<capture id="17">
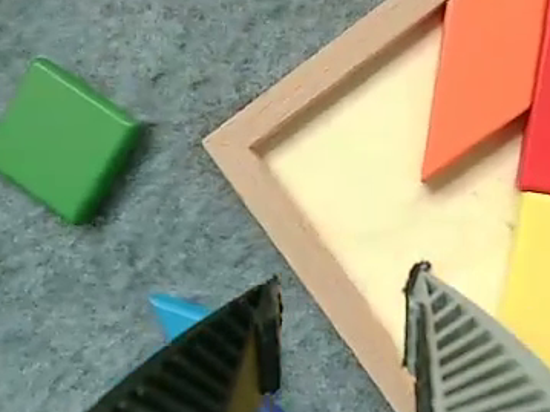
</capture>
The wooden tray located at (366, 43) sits 0.19 meters from the camera.
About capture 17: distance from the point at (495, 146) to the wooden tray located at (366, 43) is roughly 0.05 meters
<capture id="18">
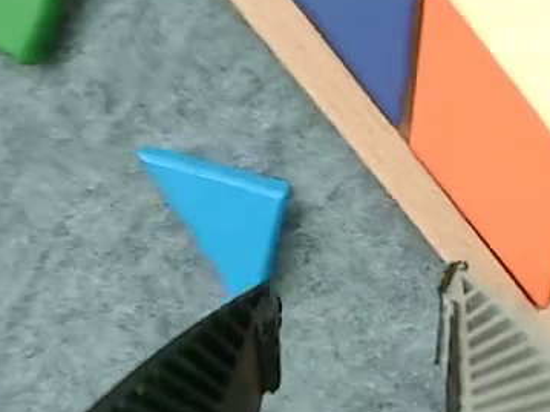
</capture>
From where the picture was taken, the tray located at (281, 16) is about 0.14 meters away.
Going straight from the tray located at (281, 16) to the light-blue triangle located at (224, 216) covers 0.05 meters.
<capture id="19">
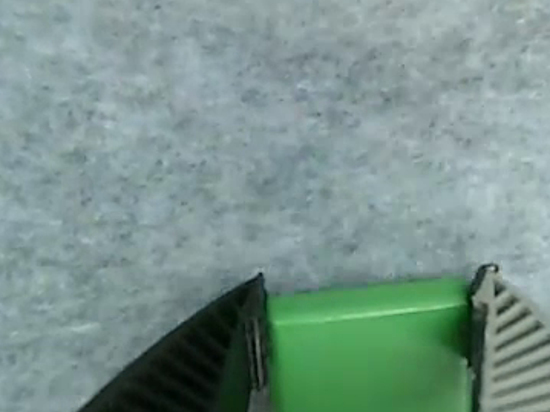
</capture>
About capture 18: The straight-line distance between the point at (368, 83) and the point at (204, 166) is 0.04 meters.
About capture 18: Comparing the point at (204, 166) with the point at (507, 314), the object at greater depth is the point at (204, 166).
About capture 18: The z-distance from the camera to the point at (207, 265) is 0.17 meters.
